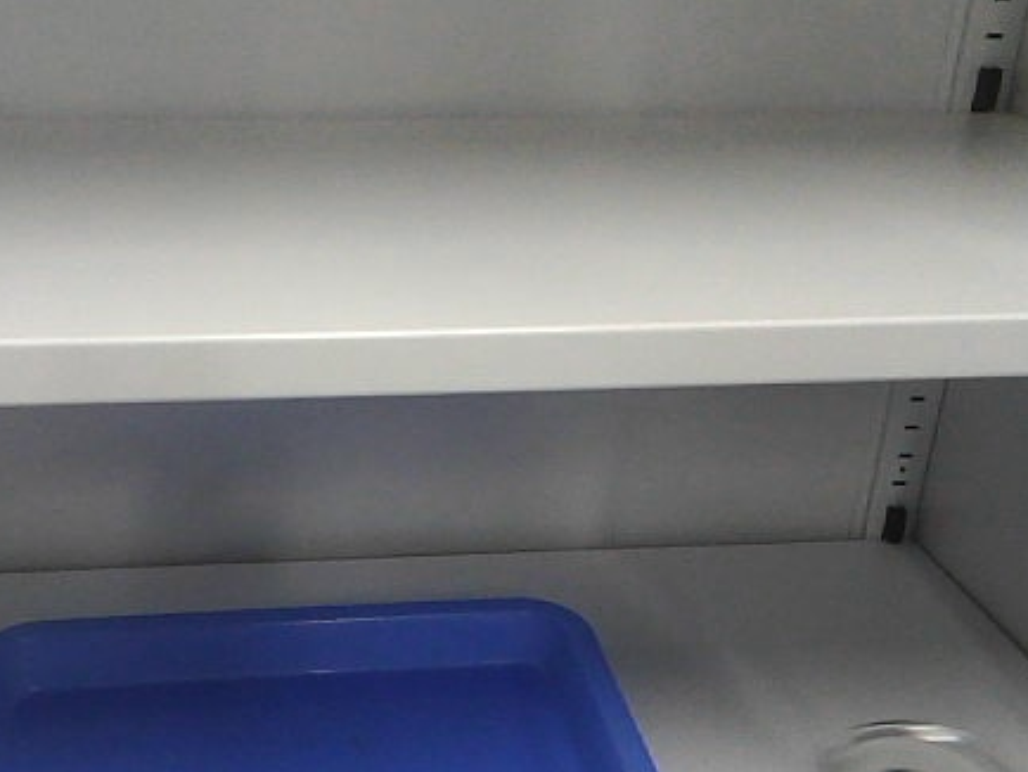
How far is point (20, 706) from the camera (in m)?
0.61
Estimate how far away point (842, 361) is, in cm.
33.9
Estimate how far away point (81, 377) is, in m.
0.32
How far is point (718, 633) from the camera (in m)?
0.69
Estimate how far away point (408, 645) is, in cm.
64.0
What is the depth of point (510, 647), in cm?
64.3
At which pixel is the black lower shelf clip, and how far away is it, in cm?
(896, 515), 77.9 cm
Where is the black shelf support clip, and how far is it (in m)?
(991, 81), 0.658 m
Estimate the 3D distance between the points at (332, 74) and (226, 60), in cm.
5.8
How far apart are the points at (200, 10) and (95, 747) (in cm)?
39.0
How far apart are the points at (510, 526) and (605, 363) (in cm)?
44.8
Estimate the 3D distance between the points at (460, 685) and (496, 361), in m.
0.33
